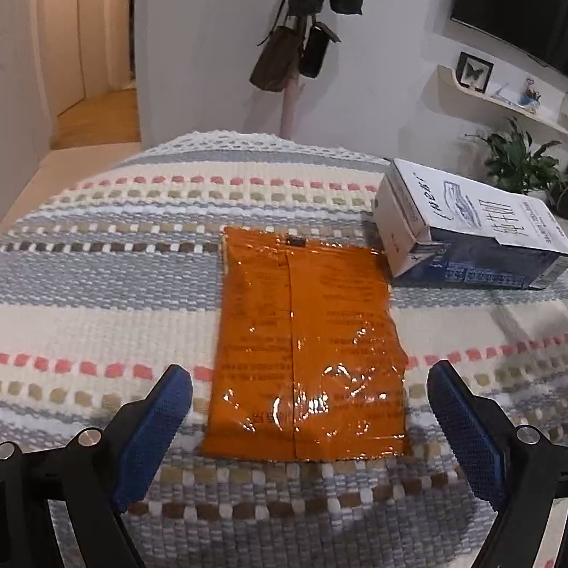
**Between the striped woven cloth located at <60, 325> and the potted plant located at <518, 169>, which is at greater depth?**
potted plant

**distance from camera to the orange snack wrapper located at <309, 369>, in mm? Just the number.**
127

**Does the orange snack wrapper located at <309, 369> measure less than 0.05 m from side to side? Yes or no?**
No.

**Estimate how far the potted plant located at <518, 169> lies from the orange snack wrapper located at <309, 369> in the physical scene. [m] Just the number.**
1.690

